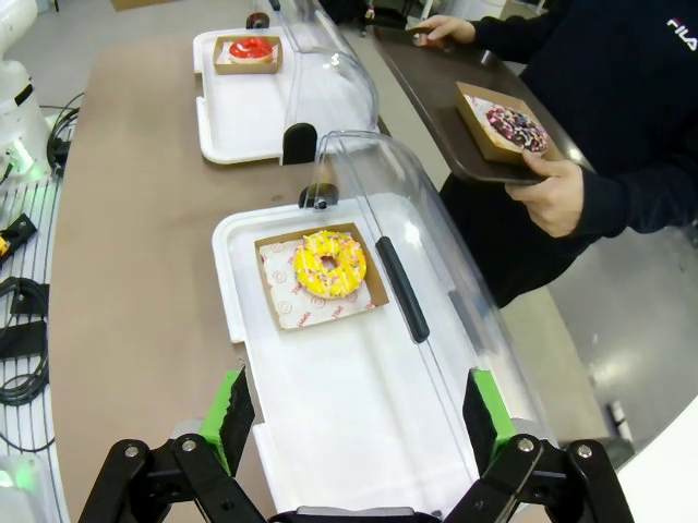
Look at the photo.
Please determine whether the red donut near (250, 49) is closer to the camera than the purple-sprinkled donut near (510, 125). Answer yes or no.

no

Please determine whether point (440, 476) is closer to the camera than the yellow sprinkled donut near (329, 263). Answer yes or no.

yes

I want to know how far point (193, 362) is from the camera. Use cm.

roughly 43.7 cm

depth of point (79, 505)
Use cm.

roughly 31.7 cm

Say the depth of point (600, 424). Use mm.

roughly 1418 mm

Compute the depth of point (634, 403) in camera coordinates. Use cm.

roughly 152.8 cm

